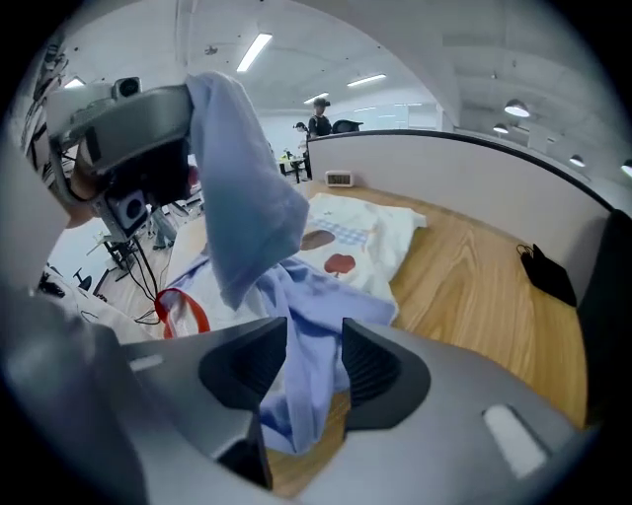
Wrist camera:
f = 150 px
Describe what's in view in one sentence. A gripper is over a table with light-coloured clothes on it, a second gripper device at left is holding up some pale fabric, and an office-like room is behind.
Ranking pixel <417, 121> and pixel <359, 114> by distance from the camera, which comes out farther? pixel <359, 114>
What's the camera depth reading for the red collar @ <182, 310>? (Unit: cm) roughly 19.5 cm
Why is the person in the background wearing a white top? The person's top looks dark, not white.
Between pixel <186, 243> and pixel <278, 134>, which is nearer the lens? pixel <186, 243>
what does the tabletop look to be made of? Wood or wood-look laminate
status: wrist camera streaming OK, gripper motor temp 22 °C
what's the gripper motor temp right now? 22 °C
